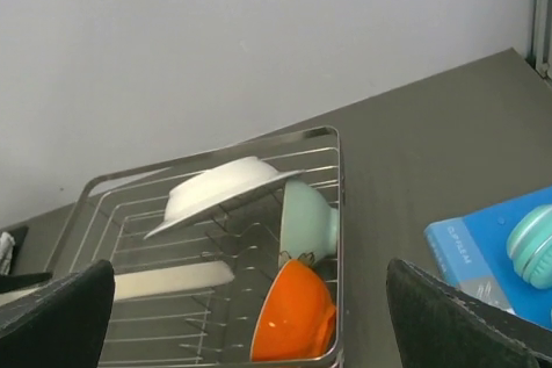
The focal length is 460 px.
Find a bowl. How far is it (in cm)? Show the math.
Position in the image: (296, 325)
Endpoints: (282, 359), (315, 274)
Apparent size = √((315 - 282)² + (359 - 274)²) = 91 px
True size ≈ 8.6 cm
Distance from the camera = focal length · true size / apparent size = 460 · 8.6 / 91 = 43.5 cm
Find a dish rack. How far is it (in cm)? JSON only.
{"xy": [180, 337], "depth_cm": 59.4}
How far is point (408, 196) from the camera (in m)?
0.60
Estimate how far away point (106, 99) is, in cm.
73.7
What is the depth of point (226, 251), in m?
0.66
